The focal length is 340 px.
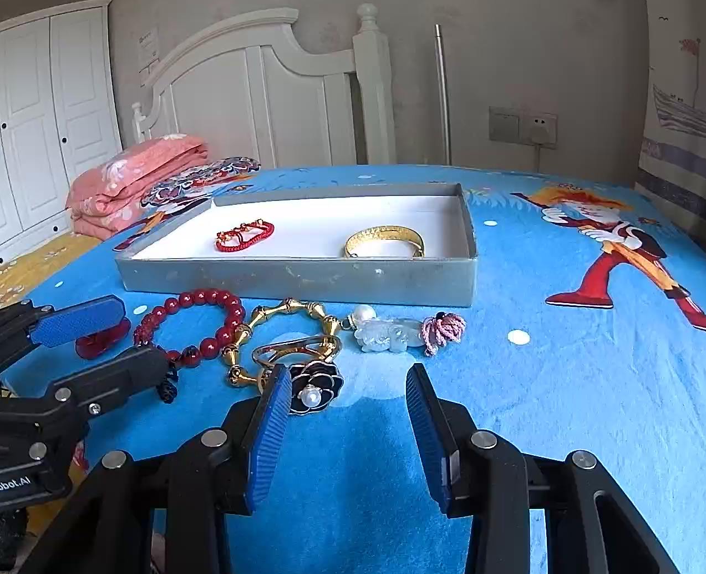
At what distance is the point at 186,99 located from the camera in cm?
121.6

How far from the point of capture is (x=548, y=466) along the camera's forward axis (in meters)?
0.069

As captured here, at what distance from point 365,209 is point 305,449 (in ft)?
0.879

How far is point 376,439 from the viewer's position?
129 mm

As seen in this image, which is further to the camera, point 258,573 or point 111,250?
point 111,250

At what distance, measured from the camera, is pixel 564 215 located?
1.063 ft

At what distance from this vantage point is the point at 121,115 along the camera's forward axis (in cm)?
168.9

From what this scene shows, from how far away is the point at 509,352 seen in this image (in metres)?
0.162

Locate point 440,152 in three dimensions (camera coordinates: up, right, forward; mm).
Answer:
(362, 238, 857)

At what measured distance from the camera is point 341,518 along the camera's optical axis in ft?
0.328

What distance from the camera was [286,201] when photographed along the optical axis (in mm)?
374

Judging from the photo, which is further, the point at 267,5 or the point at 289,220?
the point at 267,5

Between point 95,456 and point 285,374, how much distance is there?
0.116 meters

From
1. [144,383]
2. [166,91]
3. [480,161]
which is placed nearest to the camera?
[144,383]

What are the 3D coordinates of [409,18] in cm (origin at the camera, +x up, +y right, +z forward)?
(72.0, 15.3, 70.0)

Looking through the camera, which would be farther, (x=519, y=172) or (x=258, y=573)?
(x=519, y=172)

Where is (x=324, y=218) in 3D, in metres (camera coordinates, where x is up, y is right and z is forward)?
(0.070, -0.029, 0.347)

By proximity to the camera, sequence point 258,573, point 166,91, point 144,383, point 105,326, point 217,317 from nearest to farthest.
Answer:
point 258,573, point 144,383, point 105,326, point 217,317, point 166,91

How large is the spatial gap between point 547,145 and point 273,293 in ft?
2.601

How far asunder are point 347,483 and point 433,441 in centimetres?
5.0

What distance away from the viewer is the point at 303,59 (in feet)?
2.848

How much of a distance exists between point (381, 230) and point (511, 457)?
0.767ft

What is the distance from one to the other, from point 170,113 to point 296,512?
1.746 m
